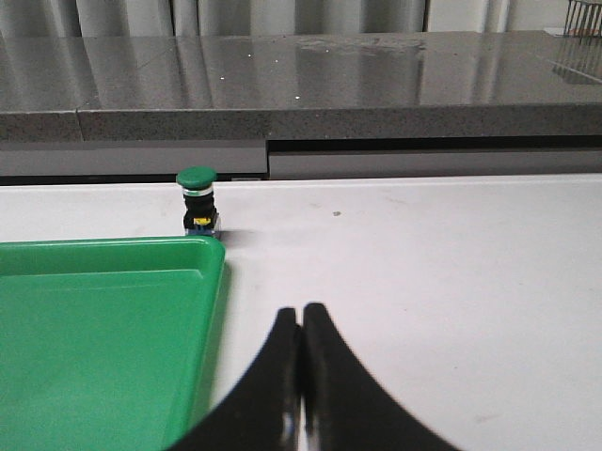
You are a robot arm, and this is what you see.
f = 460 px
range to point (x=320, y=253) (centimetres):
45.4
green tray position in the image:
(x=95, y=329)
